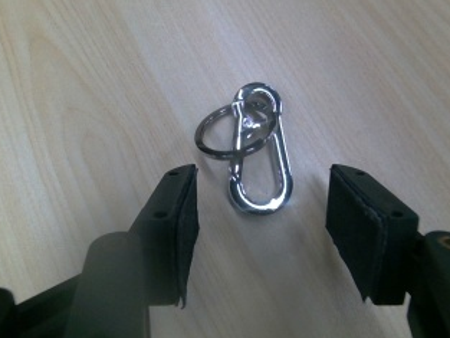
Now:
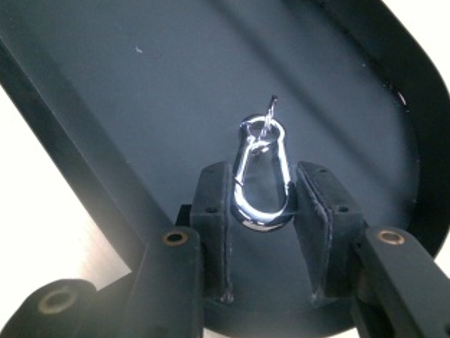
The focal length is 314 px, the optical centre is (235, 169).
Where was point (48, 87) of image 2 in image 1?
out of view
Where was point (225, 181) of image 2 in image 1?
on the gripper
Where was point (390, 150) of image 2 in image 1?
out of view
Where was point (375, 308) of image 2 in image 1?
on the gripper
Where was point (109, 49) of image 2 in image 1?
out of view
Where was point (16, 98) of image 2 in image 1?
out of view
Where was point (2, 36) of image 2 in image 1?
out of view
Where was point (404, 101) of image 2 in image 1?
out of view
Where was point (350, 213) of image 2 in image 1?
on the gripper
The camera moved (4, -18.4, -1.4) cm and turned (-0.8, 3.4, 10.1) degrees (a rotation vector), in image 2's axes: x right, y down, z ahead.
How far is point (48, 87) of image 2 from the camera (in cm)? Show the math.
In image 1: out of view, so can't triangulate
Depth: about 16.4 cm
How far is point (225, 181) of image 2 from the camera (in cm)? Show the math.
In image 1: it moves with the camera, so can't triangulate
Depth: about 9.1 cm
